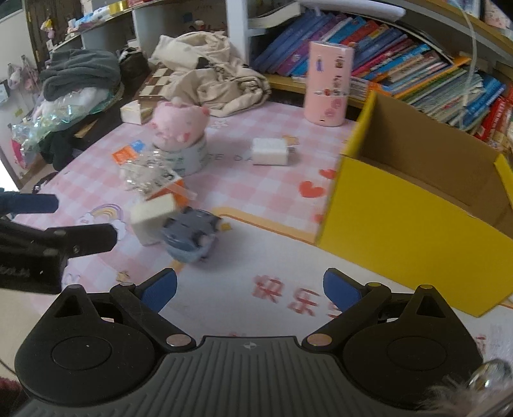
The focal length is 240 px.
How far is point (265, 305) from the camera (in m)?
0.209
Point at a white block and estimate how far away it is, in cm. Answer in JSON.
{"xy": [148, 216], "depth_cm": 23.3}
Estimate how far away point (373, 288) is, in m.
0.087
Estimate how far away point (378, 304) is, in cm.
7.1
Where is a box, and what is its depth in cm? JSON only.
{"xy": [419, 209], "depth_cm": 14.9}
